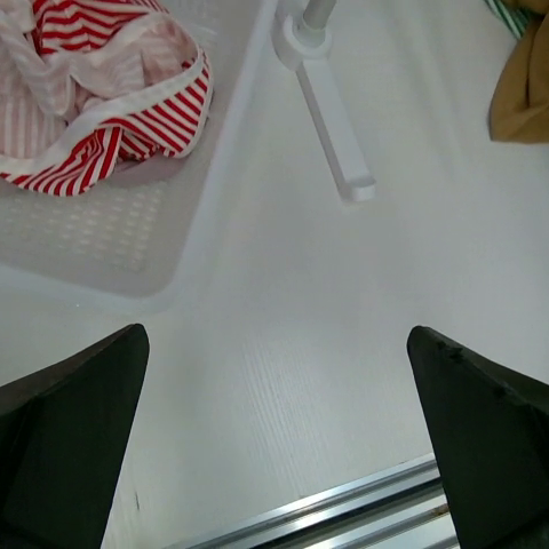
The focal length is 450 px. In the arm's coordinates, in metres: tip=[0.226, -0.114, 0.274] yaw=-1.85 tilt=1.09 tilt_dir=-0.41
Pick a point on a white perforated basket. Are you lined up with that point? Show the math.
White perforated basket: at (117, 246)
Where the gripper would land if lowered straight down: (215, 358)
Gap right in the picture ≈ -0.091 m
Gap up in the picture ≈ 0.098 m
Picture right, in the arm's axes = (cos(yaw), sin(yaw)) = (cos(-1.85), sin(-1.85)) = (-0.276, -0.961)
Picture up, in the arm's axes = (-sin(yaw), cos(yaw)) = (0.961, -0.276)
Move = gap right × picture right + gap up × picture up = -0.091 × (-0.276, -0.961) + 0.098 × (0.961, -0.276) = (0.119, 0.060) m
Target = tip + move = (0.226, -0.114) + (0.119, 0.060) = (0.345, -0.054) m
Distance to move = √(0.119² + 0.060²) = 0.133 m
Lined up (within 0.02 m)? 0.133 ≥ 0.02, so no
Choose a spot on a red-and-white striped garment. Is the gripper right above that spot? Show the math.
Red-and-white striped garment: at (55, 90)
Where the gripper would land if lowered straight down: (215, 358)
Gap right in the picture ≈ -0.124 m
Gap up in the picture ≈ 0.171 m
Picture right, in the arm's axes = (cos(yaw), sin(yaw)) = (cos(-1.85), sin(-1.85)) = (-0.276, -0.961)
Picture up, in the arm's axes = (-sin(yaw), cos(yaw)) = (0.961, -0.276)
Move = gap right × picture right + gap up × picture up = -0.124 × (-0.276, -0.961) + 0.171 × (0.961, -0.276) = (0.199, 0.072) m
Target = tip + move = (0.226, -0.114) + (0.199, 0.072) = (0.425, -0.042) m
Distance to move = √(0.199² + 0.072²) = 0.212 m
Lined up (within 0.02 m)? 0.212 ≥ 0.02, so no
